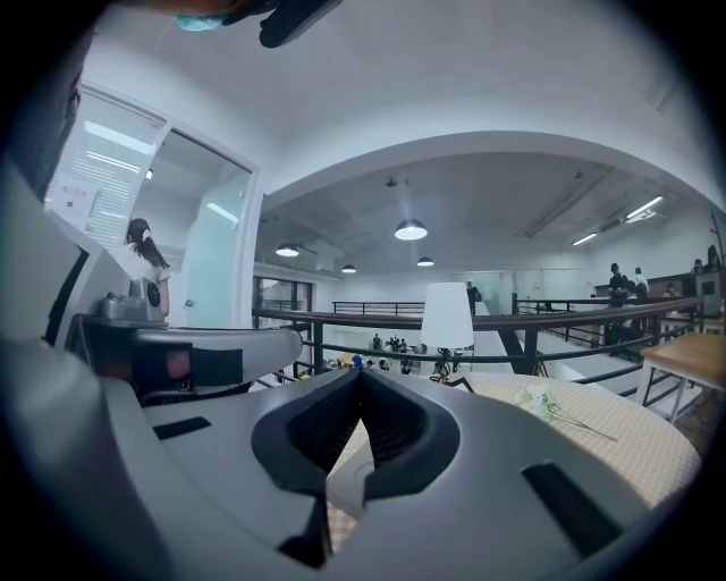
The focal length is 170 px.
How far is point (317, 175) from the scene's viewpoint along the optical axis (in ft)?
4.089

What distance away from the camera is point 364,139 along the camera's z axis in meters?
1.069

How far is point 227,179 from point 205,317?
1.210 m

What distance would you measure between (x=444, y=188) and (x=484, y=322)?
2926mm

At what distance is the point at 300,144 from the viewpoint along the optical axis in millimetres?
1410

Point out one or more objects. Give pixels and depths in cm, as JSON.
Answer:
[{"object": "white lampshade", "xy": [447, 313], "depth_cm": 41.2}]

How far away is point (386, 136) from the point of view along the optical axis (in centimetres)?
99.2

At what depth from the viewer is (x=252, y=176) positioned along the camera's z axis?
1.294 meters

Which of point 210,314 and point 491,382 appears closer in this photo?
point 491,382

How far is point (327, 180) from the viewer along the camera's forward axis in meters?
1.322

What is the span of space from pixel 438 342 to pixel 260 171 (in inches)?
77.97

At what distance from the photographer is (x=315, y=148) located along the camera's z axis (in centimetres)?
128.4

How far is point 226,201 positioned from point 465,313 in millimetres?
1855

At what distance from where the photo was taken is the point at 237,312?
1.214 m

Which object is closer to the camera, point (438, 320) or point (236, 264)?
point (438, 320)

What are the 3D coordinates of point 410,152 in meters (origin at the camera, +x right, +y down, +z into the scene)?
(0.329, -0.940, 0.997)

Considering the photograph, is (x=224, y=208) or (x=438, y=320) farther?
(x=224, y=208)

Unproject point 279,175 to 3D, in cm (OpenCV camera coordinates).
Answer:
(-83.4, -111.3, 143.3)
